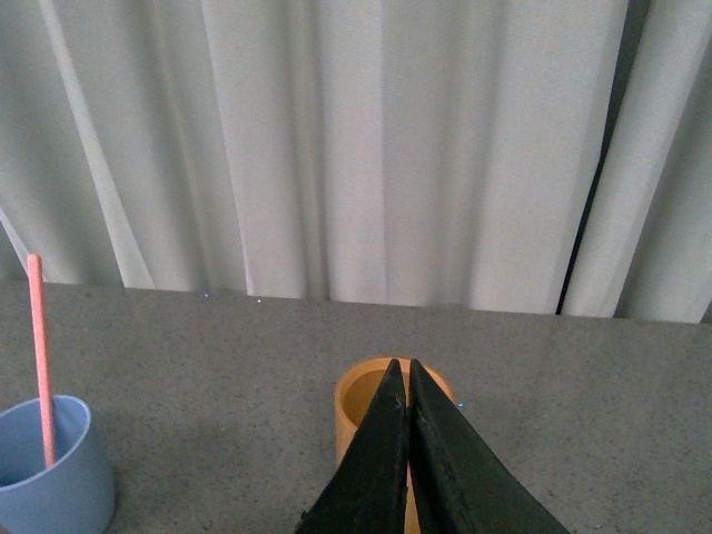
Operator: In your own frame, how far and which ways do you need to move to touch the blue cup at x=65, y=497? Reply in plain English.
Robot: To get to the blue cup at x=65, y=497: 21.0 cm left, 21.6 cm down and 10.8 cm forward.
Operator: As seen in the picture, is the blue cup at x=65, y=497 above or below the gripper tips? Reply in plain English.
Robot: In the picture, the blue cup at x=65, y=497 is below the gripper tips.
